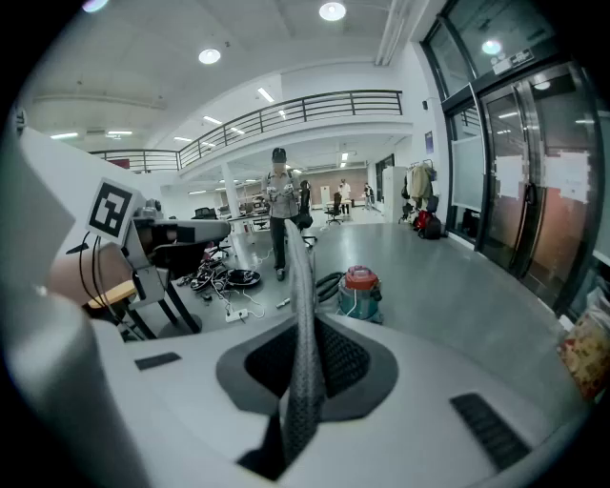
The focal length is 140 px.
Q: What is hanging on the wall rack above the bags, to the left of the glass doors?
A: Coats or jackets
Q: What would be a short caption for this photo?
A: Fisheye view of an open workspace
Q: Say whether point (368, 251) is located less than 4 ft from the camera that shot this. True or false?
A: false
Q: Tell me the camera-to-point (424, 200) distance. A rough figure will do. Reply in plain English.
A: Somewhere near 9 ft.
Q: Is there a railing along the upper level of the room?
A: Yes, a dark railing runs along the upper level.
